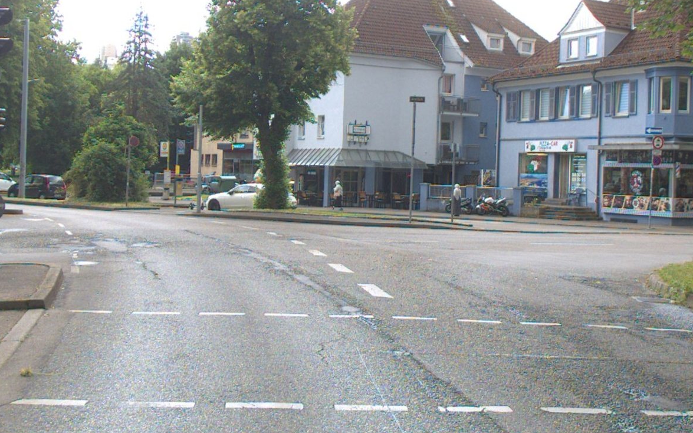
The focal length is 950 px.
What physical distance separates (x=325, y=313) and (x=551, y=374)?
334 centimetres

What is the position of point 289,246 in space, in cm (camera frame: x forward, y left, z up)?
(2051, 122, -61)

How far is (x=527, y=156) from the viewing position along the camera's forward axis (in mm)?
53011

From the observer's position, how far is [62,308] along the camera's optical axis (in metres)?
10.5

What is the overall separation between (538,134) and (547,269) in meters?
35.5

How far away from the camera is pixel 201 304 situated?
35.9 ft

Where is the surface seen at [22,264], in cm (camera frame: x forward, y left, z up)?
(1538, 524, -74)

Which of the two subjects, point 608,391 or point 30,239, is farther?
point 30,239

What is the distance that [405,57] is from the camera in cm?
5738

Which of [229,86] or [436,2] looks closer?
[229,86]

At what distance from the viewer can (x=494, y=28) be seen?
62664 millimetres

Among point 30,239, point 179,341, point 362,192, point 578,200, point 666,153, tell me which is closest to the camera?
point 179,341

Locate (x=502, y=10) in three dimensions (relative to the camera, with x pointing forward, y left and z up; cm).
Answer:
(6657, -1098, 1382)

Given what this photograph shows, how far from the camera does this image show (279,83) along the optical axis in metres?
37.8

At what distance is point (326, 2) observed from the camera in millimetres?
34184

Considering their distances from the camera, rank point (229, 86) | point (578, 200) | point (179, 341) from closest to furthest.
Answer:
1. point (179, 341)
2. point (229, 86)
3. point (578, 200)

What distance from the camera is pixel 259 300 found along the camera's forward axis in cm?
1140

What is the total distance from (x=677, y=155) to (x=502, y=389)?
130ft

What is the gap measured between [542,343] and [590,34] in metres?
42.3

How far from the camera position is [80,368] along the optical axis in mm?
7324

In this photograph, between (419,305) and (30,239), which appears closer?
(419,305)

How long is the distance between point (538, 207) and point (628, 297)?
115ft

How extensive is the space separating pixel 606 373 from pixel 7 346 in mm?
4941
